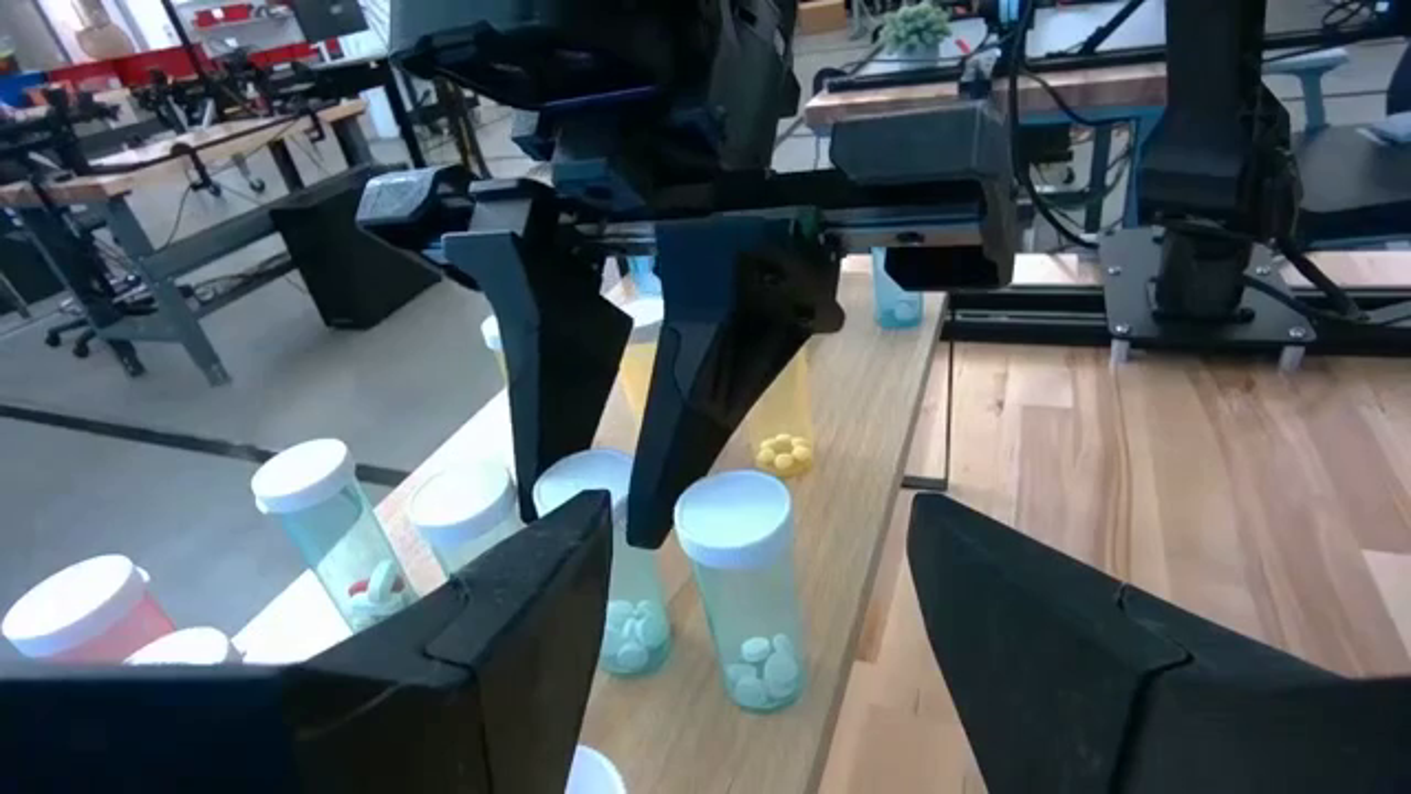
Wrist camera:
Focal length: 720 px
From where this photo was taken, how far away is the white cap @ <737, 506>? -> 15.8 centimeters
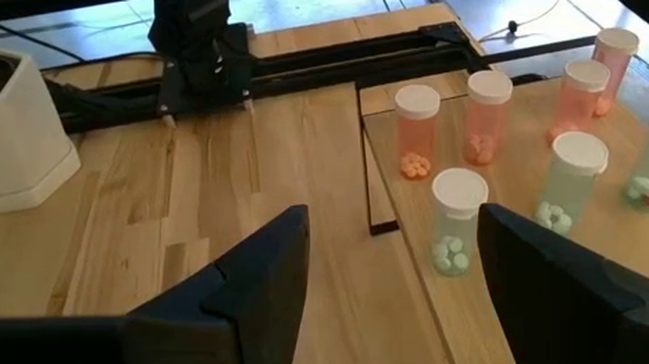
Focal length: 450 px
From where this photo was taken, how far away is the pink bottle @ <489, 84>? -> 27.3 centimeters
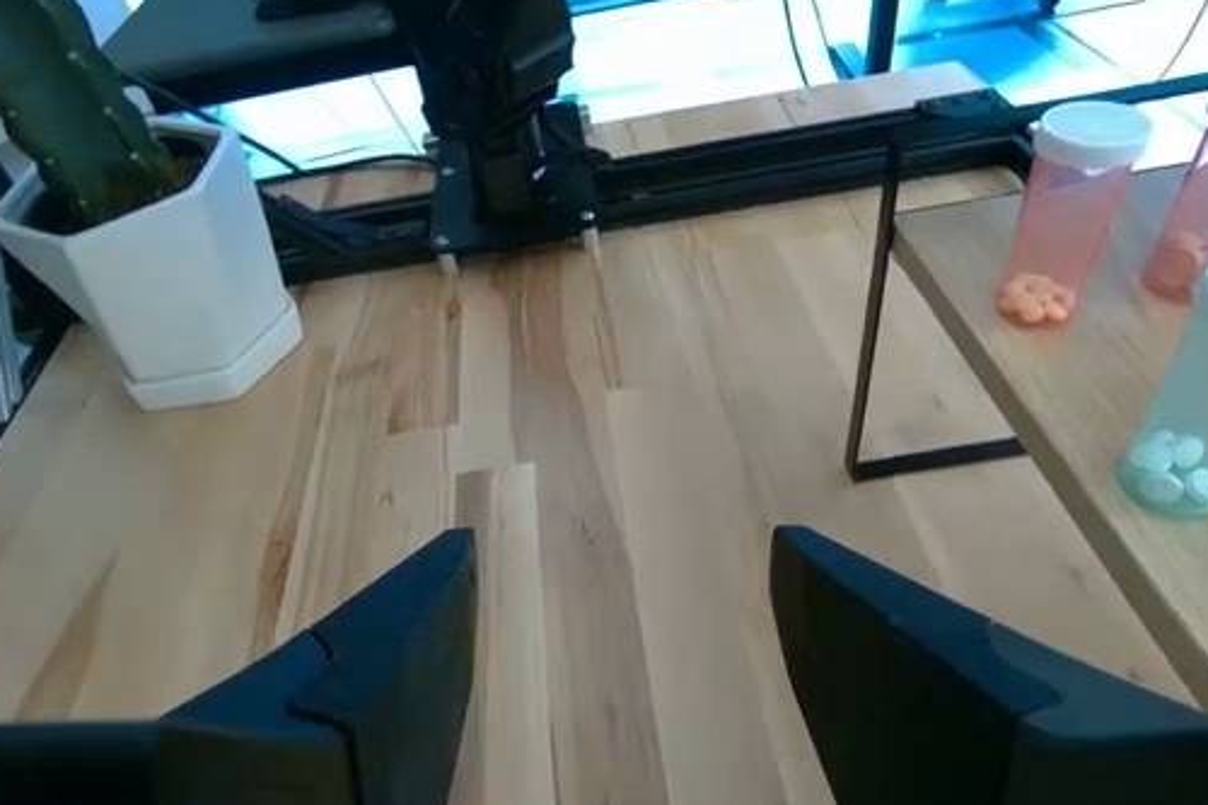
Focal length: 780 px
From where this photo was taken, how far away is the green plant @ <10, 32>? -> 36.3 centimeters
